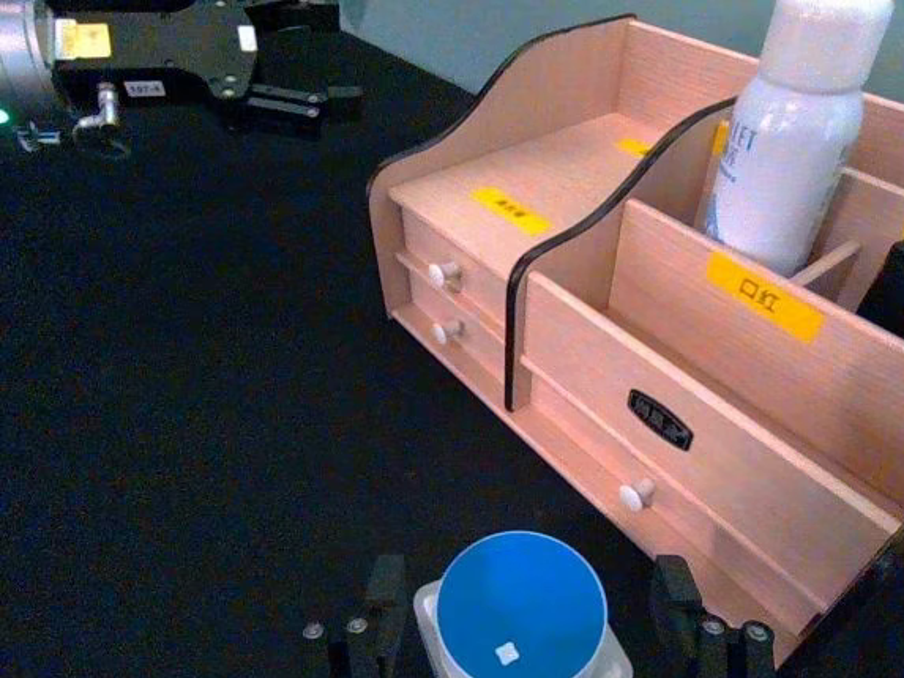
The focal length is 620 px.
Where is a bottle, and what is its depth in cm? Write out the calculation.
Location: (797, 117)
Edge pixels: (738, 98), (852, 144)
Apparent size = √((852 - 738)² + (144 - 98)²) = 123 px
Physical size ≈ 4.3 cm
Depth = focal length · physical size / apparent size = 620 · 4.3 / 123 = 21.7 cm
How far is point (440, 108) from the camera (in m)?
0.623
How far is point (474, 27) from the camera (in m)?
0.612
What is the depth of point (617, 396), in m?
0.249
